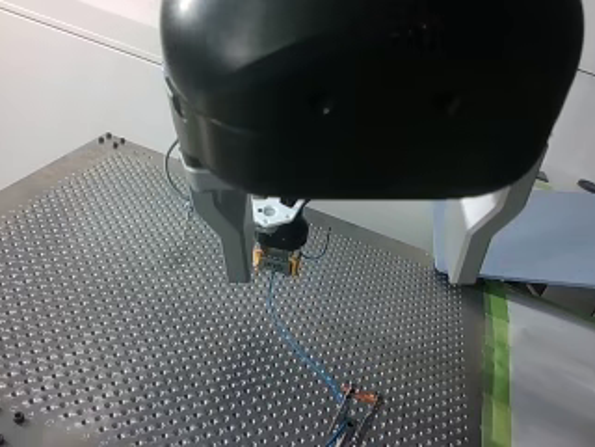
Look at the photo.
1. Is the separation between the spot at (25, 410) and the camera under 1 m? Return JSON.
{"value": true}
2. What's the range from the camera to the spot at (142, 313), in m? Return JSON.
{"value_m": 0.75}
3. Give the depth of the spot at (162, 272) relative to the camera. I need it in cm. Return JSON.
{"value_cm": 83}
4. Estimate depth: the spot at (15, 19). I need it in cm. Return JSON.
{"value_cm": 159}
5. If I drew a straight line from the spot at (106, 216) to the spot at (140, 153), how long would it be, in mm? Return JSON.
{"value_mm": 260}
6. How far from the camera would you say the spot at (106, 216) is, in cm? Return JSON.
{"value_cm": 92}
